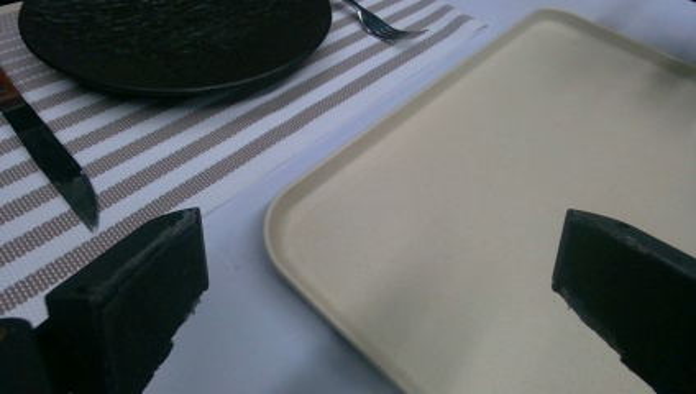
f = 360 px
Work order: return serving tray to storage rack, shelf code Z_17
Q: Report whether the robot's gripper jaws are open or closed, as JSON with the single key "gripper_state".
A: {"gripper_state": "open"}
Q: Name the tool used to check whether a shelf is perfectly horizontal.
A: a spirit level
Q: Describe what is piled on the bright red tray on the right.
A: The tray on the right is beige rather than red, and nothing is piled on the part in view.
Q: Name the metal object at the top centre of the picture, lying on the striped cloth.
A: a fork
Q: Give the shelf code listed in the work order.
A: Z_17
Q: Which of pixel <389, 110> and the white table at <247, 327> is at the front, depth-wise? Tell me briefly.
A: The white table at <247, 327> is the nearer one.
